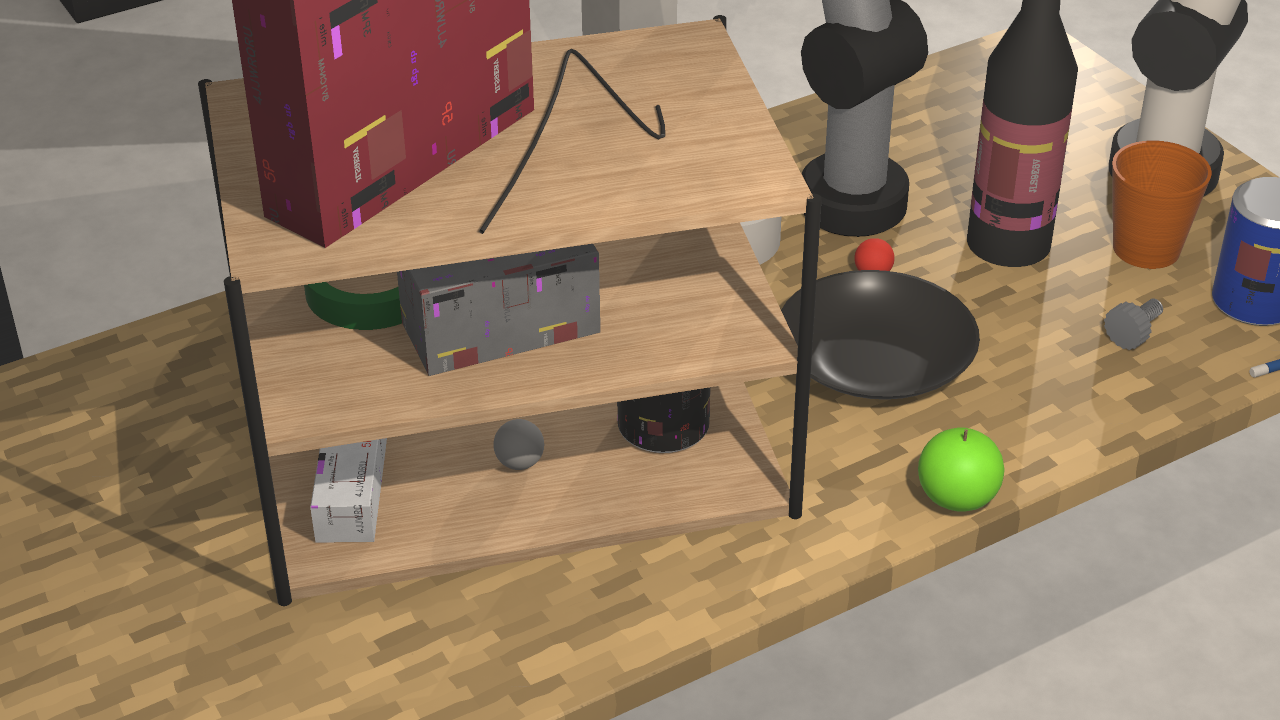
distance from camera to the bolt at (1131,323) (metres) ... 1.72
the bowl at (886,334) depth from viewpoint (metres) ... 1.75
the ball at (518,444) camera range (metres) ... 1.59
the cup at (1155,200) z distance from camera (metres) ... 1.77
dist the cup at (1155,200) to the ball at (518,444) (metres) ... 0.61
